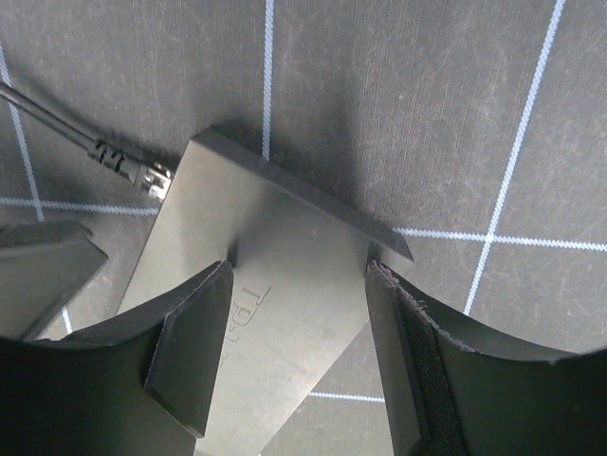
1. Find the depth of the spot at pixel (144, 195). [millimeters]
170
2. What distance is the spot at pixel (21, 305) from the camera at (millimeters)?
124
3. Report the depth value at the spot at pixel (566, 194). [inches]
6.2
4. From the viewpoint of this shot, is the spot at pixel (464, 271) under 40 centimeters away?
yep
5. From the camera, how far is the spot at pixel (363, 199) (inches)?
6.5
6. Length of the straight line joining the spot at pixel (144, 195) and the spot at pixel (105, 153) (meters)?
0.027
